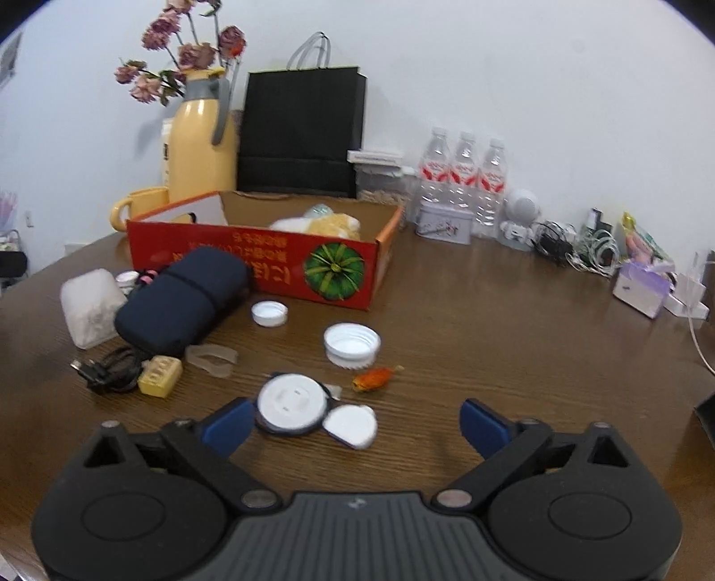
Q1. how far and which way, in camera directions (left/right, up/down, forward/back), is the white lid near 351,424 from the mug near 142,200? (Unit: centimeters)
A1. Right: 41.4 cm, down: 29.4 cm, back: 33.4 cm

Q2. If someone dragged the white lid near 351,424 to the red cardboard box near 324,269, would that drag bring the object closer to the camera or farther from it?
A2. Farther

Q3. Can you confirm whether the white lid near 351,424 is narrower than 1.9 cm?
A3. No

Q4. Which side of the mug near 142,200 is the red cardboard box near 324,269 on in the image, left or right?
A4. Right

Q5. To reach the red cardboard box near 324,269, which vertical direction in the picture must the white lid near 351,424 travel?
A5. Up

